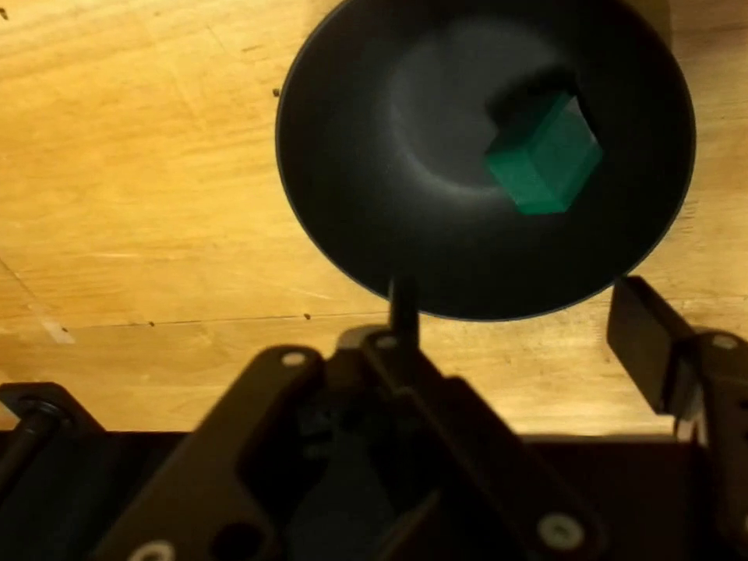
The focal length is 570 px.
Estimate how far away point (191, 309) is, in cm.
41.7
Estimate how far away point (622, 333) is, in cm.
16.7
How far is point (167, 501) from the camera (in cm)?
7.9
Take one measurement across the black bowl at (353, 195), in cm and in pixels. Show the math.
Real span ≈ 17.9 cm
Edge pixels: (277, 160), (693, 160)
Apparent span = 693 − 277 = 416 px
